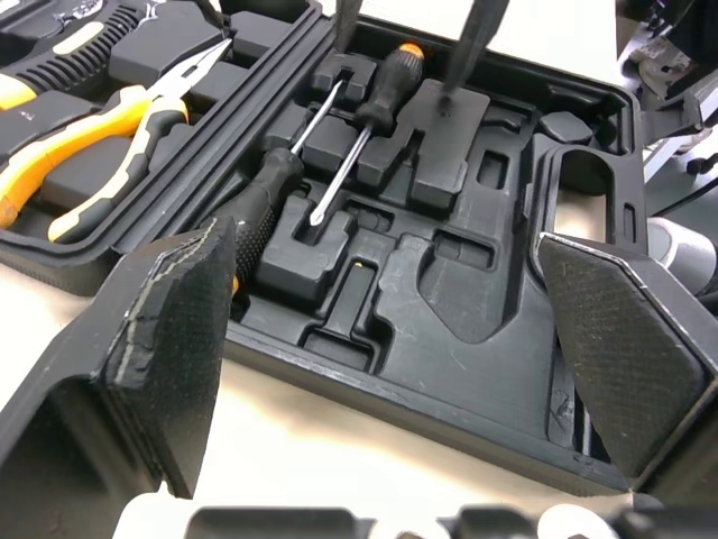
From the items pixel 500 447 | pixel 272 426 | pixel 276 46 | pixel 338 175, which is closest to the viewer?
pixel 500 447

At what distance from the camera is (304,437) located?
159 millimetres

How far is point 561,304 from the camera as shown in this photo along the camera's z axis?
0.093m

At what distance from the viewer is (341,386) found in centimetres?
14.5

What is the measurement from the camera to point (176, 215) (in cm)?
17.2

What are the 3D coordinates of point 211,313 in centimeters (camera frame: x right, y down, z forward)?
(-2.7, 0.9, 8.2)

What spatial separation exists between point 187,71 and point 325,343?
16.3 cm

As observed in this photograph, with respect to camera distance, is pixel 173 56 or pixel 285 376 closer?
pixel 285 376

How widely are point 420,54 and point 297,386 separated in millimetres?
211

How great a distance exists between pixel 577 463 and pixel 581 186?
0.158 m

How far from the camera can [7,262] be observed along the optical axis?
0.593ft

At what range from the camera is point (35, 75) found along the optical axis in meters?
0.207

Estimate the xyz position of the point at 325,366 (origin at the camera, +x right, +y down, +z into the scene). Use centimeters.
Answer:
(-1.1, 3.3, 14.6)

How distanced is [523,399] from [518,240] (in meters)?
0.077

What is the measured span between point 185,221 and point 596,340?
149mm

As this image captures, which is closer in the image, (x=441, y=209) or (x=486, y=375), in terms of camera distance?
(x=486, y=375)

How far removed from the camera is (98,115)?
0.200 m

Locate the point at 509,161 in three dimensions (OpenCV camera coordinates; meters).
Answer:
(0.084, -0.059, 0.243)

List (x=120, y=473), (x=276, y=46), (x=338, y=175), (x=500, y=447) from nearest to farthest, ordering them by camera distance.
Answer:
(x=120, y=473), (x=500, y=447), (x=338, y=175), (x=276, y=46)

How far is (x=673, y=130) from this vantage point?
22.3cm

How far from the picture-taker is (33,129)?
18.8 centimetres

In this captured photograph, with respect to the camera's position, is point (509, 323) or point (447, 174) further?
point (447, 174)

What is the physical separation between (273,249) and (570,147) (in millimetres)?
158
